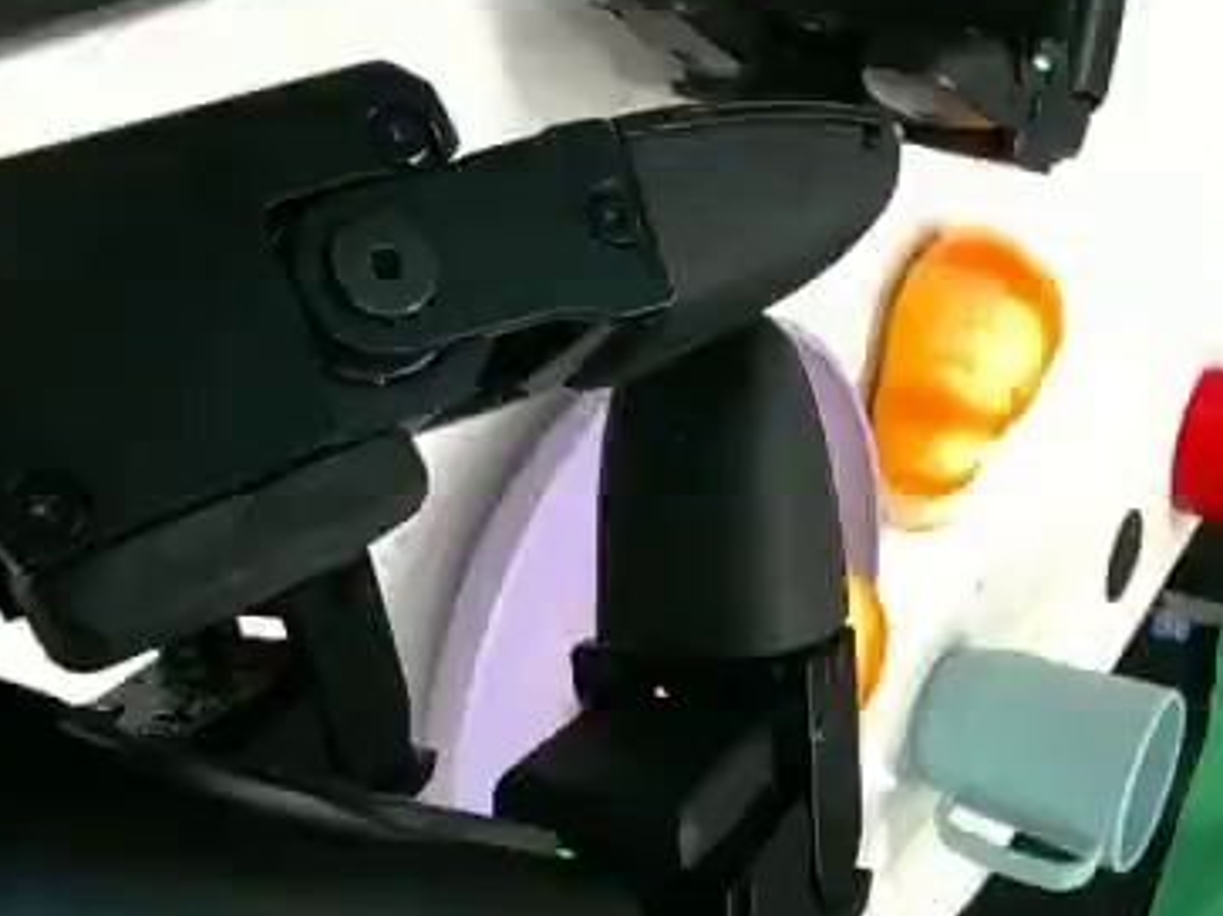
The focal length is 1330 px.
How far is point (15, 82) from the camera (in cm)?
19.4
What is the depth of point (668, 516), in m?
0.12
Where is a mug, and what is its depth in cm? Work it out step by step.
Position in the image: (1049, 752)
Edges: (911, 739), (1162, 803)
Apparent span = √((1162 - 911)² + (803 - 739)²) = 259 px
Physical span ≈ 11.2 cm
Distance from the camera = focal length · physical span / apparent span = 1330 · 11.2 / 259 = 57.5 cm
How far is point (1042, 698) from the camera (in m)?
0.55
